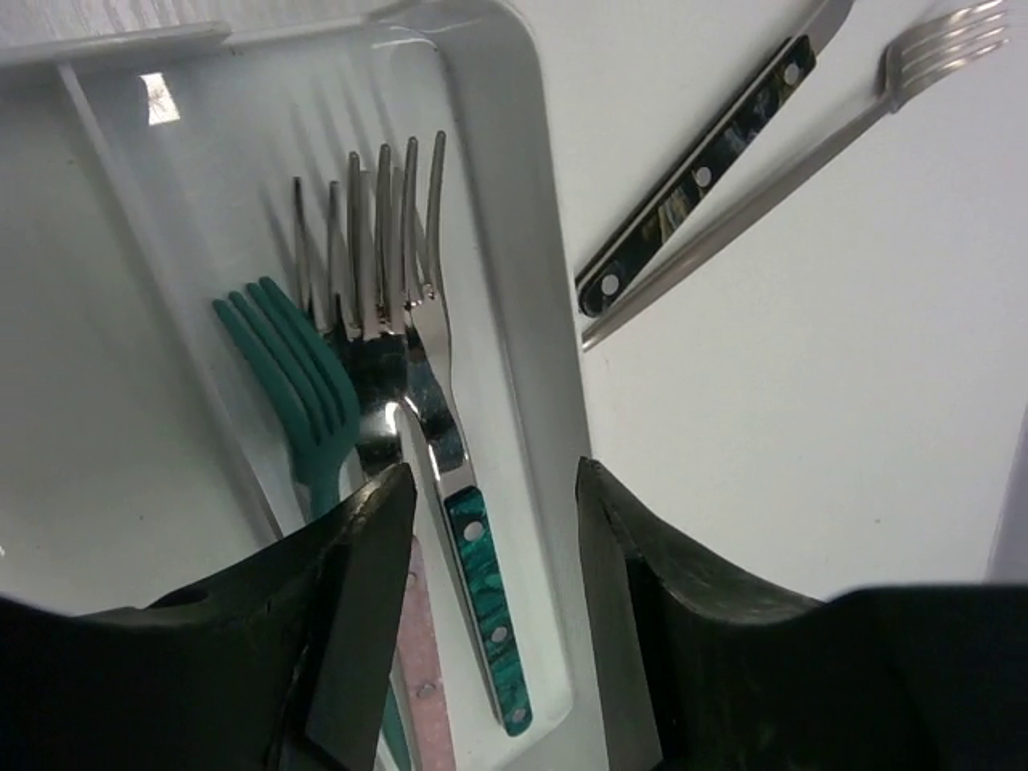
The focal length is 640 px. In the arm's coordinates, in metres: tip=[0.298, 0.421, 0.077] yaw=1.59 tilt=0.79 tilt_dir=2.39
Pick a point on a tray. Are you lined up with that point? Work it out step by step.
Tray: at (516, 241)
Where the gripper would land if lowered vertically: (435, 432)
Offset right in the picture ≈ 0.023 m
Offset up in the picture ≈ 0.050 m
Picture right, in the arm's axes = (cos(yaw), sin(yaw)) = (cos(1.59), sin(1.59)) = (-0.019, 1.000)
Picture up, in the arm's axes = (-sin(yaw), cos(yaw)) = (-1.000, -0.019)
Move = offset right * picture right + offset up * picture up = 0.023 * (-0.019, 1.000) + 0.050 * (-1.000, -0.019) = (-0.050, 0.022) m
Target = tip + move = (0.298, 0.421) + (-0.050, 0.022) = (0.248, 0.443) m
Length of the move = sqrt((-0.050)^2 + 0.022^2) = 0.055 m
Lined up (within 0.02 m)? 0.055 >= 0.02, so no
